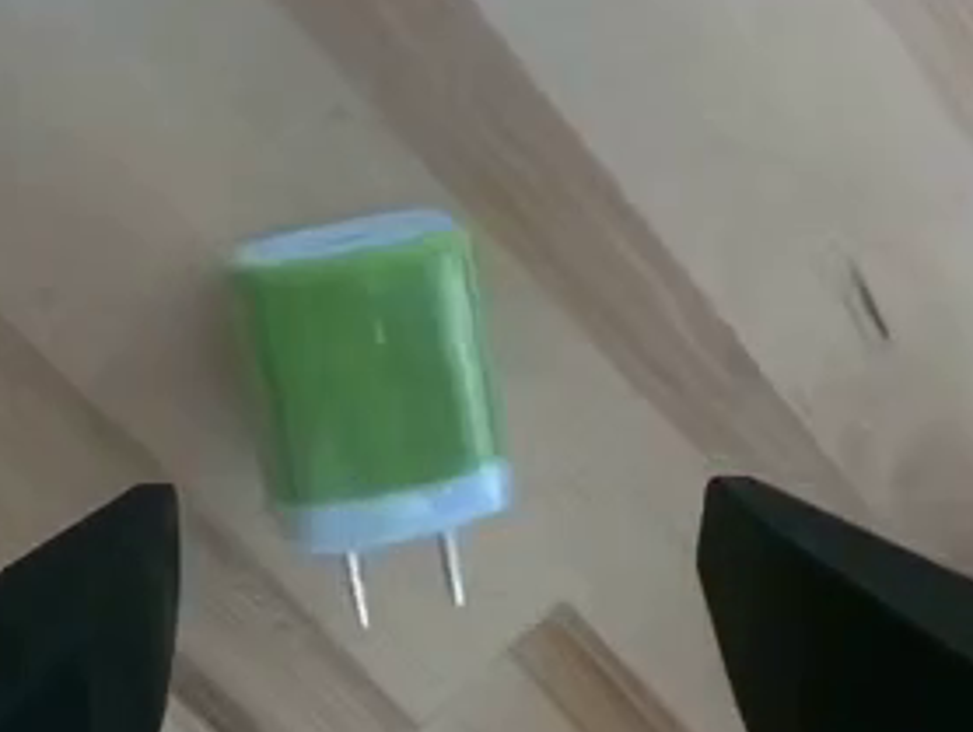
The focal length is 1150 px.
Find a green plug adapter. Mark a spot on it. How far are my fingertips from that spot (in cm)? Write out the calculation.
Where the fingertips would meet: pixel (474, 545), depth ≈ 10.9 cm
Green plug adapter: pixel (369, 411), depth ≈ 13.0 cm
Forward = object depth − fingertip depth = 13.0 − 10.9 = 2.1 cm
Right of the fingertips ≈ -1.0 cm
Down from the fingertips ≈ -1.2 cm
Total distance = √(forward² + right² + down²) = √(2.1² + (-1.0)² + (-1.2)²) = 2.6 cm
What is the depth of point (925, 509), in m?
0.18
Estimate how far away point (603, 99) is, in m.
0.15
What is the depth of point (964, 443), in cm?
17.7
